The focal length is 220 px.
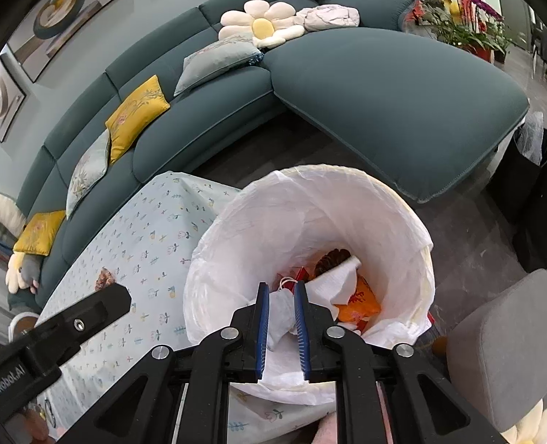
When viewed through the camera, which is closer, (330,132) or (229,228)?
(229,228)

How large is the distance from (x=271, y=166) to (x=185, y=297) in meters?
0.881

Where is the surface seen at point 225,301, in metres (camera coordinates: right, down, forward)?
(-0.059, 0.096, 0.259)

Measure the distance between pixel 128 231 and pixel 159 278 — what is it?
0.197 metres

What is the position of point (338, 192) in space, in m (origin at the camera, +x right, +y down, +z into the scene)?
(0.084, -0.038, 0.280)

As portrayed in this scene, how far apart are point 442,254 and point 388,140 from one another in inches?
16.57

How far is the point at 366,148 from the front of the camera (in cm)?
44.8

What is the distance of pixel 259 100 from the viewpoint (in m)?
0.826

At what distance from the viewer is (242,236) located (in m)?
0.305

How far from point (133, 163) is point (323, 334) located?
1052mm

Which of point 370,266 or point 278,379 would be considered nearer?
point 278,379

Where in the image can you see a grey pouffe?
(499, 350)

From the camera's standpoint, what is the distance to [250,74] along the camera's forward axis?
2.617ft

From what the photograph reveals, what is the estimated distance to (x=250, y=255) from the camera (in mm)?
329

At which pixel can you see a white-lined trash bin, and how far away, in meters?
(400, 244), 0.221 meters

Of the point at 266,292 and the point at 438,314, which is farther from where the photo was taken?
the point at 438,314

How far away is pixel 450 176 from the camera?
1.091ft

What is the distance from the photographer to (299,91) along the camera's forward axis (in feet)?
2.048

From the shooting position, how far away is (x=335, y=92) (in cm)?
49.4

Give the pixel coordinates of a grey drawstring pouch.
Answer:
[280, 310]
